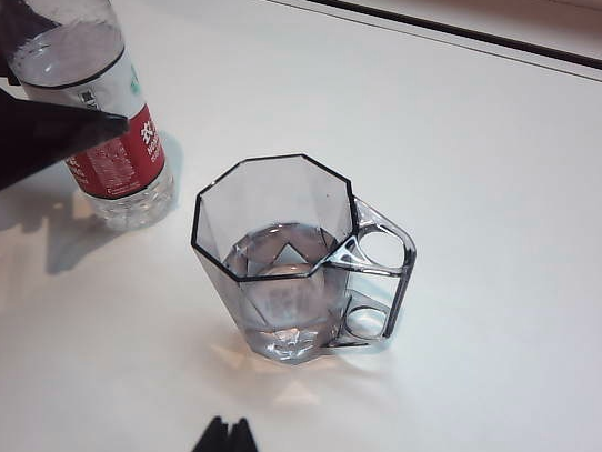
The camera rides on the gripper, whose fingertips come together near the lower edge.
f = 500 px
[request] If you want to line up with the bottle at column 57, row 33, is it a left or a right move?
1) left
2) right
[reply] 1
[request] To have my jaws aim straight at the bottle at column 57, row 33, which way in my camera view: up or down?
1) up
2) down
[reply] 1
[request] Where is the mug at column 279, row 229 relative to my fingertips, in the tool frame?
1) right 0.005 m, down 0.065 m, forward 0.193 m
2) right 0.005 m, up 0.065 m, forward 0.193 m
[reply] 1
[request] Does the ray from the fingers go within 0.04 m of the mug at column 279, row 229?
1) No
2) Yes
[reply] 1
